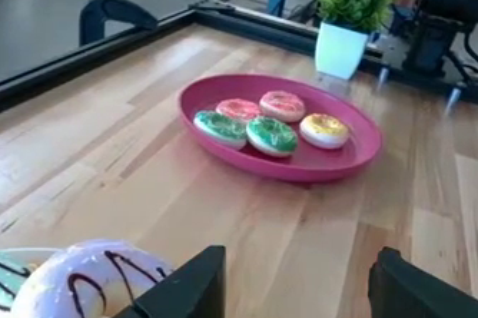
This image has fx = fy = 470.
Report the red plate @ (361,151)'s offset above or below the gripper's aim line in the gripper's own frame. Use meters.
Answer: 0.061 down
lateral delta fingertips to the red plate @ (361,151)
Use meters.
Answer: 0.083 right
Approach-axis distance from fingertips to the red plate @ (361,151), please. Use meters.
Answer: 0.343
